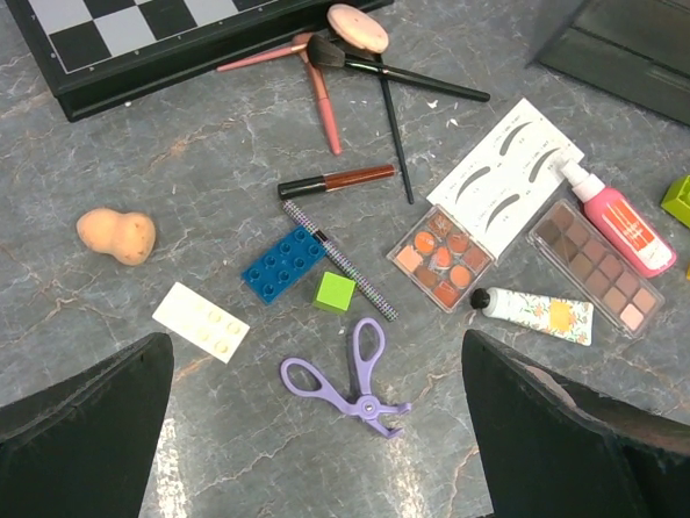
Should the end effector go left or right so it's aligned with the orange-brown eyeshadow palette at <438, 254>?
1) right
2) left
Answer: 1)
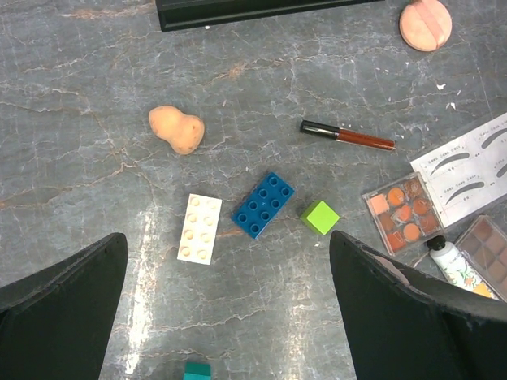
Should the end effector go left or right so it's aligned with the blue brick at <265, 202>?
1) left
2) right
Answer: 2)
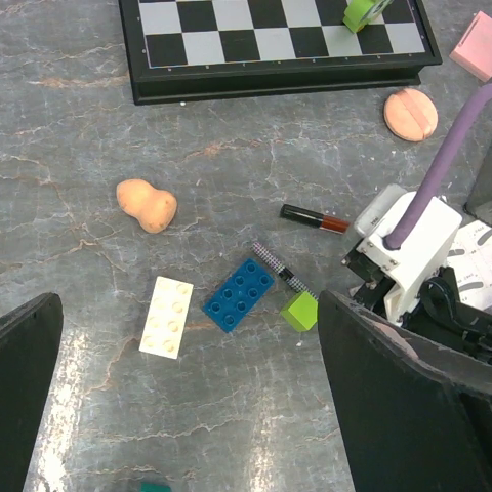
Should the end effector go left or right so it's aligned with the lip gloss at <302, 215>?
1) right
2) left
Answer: 1)
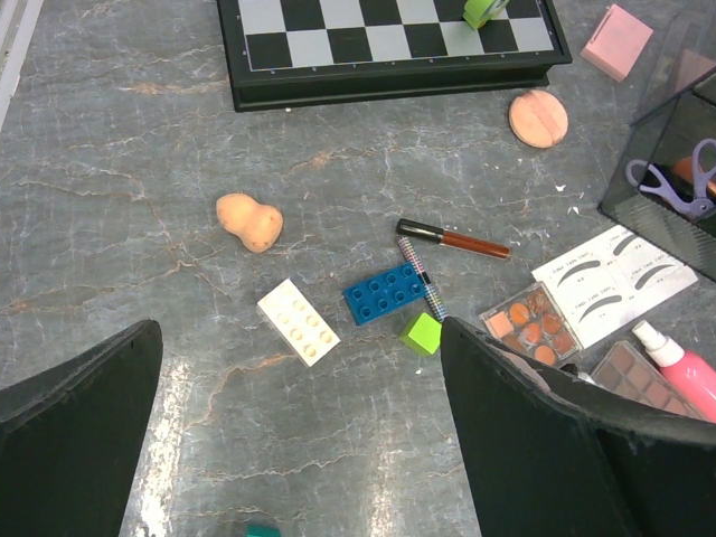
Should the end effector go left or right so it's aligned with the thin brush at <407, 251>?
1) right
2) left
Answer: 1)
